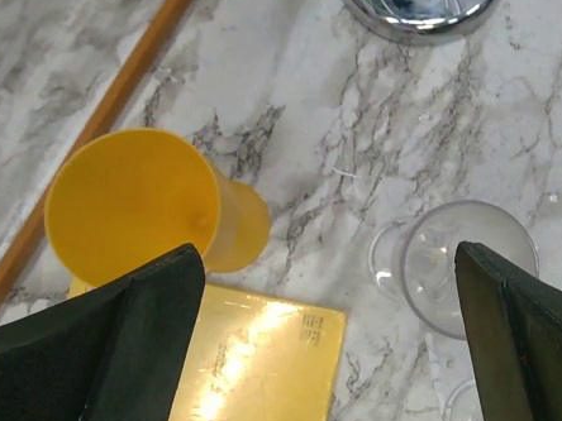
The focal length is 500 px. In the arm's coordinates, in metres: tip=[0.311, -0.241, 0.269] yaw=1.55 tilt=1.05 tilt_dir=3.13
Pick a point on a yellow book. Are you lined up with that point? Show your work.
Yellow book: at (248, 419)
Spot straight below the gripper: (347, 269)
Error right in the picture ≈ -0.074 m
Error up in the picture ≈ -0.111 m
Picture right, in the arm's axes = (cos(yaw), sin(yaw)) = (cos(1.55), sin(1.55)) = (0.021, 1.000)
Picture up, in the arm's axes = (-sin(yaw), cos(yaw)) = (-1.000, 0.021)
Move = error right * picture right + error up * picture up = -0.074 * (0.021, 1.000) + (-0.111) * (-1.000, 0.021) = (0.109, -0.076) m
Goal = tip + move = (0.311, -0.241) + (0.109, -0.076) = (0.420, -0.317) m
Length of the move = sqrt(0.109^2 + (-0.076)^2) = 0.133 m
Lined up (within 0.02 m)? 0.133 >= 0.02, so no
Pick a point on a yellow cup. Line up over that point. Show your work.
Yellow cup: at (138, 195)
Spot straight below the gripper: (347, 269)
Error right in the picture ≈ -0.121 m
Error up in the picture ≈ 0.042 m
Picture right, in the arm's axes = (cos(yaw), sin(yaw)) = (cos(1.55), sin(1.55)) = (0.021, 1.000)
Picture up, in the arm's axes = (-sin(yaw), cos(yaw)) = (-1.000, 0.021)
Move = error right * picture right + error up * picture up = -0.121 * (0.021, 1.000) + 0.042 * (-1.000, 0.021) = (-0.045, -0.120) m
Goal = tip + move = (0.311, -0.241) + (-0.045, -0.120) = (0.266, -0.361) m
Length of the move = sqrt((-0.045)^2 + (-0.120)^2) = 0.128 m
Lined up already (within 0.02 m)? 0.128 >= 0.02, so no
